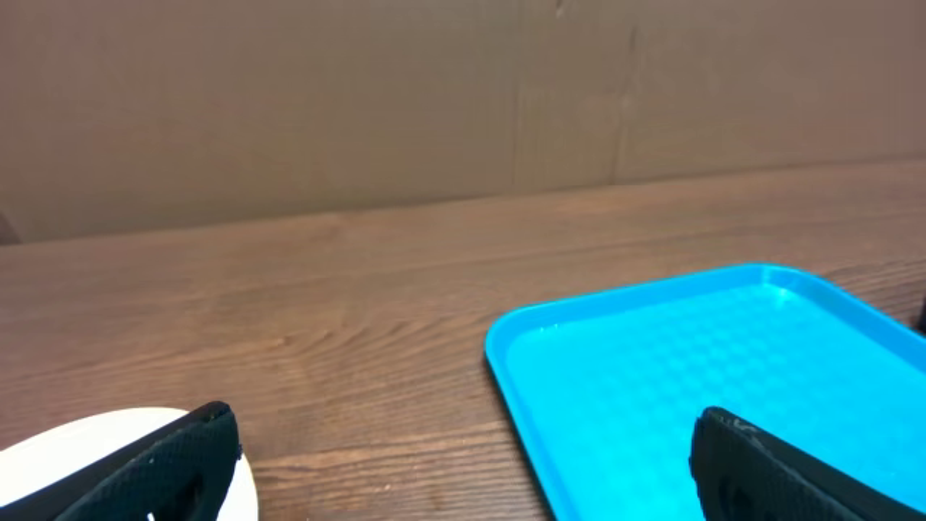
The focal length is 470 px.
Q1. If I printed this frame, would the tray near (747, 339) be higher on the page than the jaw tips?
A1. yes

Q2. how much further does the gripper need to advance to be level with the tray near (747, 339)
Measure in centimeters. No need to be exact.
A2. around 23 centimeters

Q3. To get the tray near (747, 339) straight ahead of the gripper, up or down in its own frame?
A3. down

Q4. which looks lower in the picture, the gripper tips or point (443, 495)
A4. point (443, 495)

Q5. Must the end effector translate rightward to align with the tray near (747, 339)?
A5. yes

